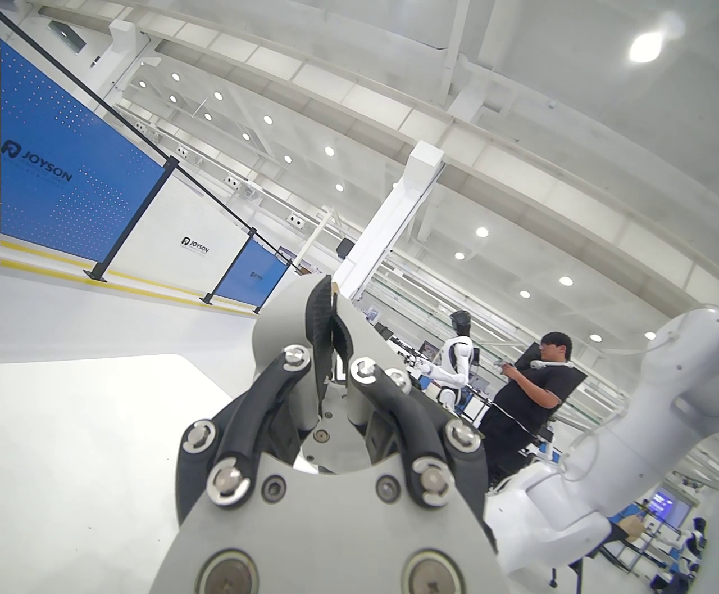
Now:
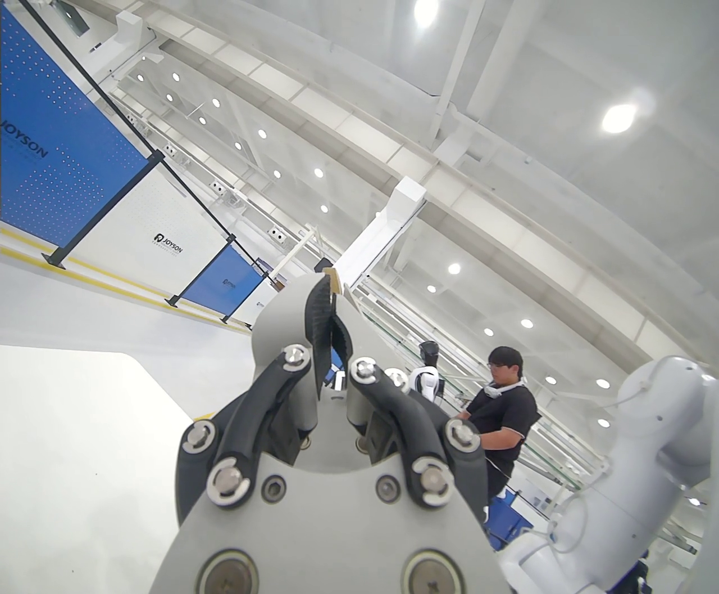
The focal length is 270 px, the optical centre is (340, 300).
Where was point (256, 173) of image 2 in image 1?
[267, 161]
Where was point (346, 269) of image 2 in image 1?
[367, 247]
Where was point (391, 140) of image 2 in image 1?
[401, 104]
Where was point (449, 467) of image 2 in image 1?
on the gripper
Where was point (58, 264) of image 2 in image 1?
[100, 278]
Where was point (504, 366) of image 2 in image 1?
moved
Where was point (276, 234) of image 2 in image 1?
[295, 220]
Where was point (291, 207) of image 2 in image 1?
[306, 191]
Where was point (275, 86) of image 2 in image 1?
[274, 68]
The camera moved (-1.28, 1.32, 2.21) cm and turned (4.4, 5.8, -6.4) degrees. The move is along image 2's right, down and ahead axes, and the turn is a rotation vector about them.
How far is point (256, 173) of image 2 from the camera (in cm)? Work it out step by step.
Match in image 1: (267, 161)
Lens distortion: small
With the camera's turn undone = (267, 161) rotated by (-4.4, -5.8, 6.4) degrees = (255, 174)
Parallax in x = 255 − 256 = -1 px, too small to triangulate
Depth ≈ 810.6 cm
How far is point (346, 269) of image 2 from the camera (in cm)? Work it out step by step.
Match in image 1: (367, 247)
Lens distortion: small
With the camera's turn undone = (367, 247) rotated by (-4.4, -5.8, 6.4) degrees = (344, 270)
Parallax in x = 344 − 346 = -2 px, too small to triangulate
Depth ≈ 588.3 cm
